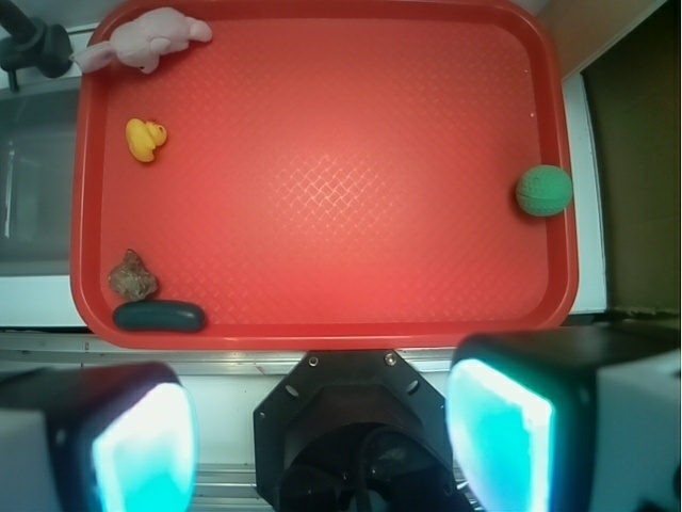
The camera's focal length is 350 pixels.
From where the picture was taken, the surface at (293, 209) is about 0.29m away.
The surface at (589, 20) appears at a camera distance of 0.25m.
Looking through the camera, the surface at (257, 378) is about 0.29m away.
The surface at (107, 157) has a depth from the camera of 0.29m.
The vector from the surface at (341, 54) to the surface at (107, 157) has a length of 0.22m.
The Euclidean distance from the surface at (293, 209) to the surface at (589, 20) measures 0.29m.
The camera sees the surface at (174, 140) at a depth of 0.29m.
